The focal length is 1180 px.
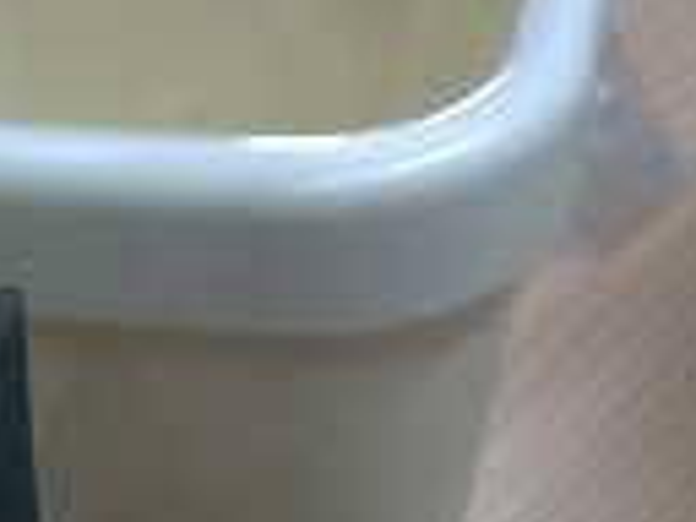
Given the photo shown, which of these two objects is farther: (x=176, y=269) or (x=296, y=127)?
(x=296, y=127)

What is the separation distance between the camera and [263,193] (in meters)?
0.105

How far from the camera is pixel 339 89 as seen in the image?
26.3cm

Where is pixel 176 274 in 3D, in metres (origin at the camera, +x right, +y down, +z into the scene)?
(-0.016, 0.001, 0.109)

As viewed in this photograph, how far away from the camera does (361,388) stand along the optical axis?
12.7 centimetres

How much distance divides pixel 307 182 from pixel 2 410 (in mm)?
33

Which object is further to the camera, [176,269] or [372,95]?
[372,95]

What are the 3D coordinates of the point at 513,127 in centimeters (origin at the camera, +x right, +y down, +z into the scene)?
(1.5, -1.2, 11.1)

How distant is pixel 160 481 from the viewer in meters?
0.139

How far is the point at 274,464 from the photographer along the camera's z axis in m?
0.135

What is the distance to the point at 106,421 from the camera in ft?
0.431

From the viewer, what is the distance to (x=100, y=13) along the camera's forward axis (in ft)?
0.857

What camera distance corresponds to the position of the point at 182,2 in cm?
25.9

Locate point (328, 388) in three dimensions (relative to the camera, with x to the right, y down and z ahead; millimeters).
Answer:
(-2, 14, 126)

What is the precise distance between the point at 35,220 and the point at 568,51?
0.054 m

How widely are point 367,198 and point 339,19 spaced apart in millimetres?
155

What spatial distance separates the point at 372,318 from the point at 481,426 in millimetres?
43

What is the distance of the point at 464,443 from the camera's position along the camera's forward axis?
14.8cm

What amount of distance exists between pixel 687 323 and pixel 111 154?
22.2cm

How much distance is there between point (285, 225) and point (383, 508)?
0.052 metres
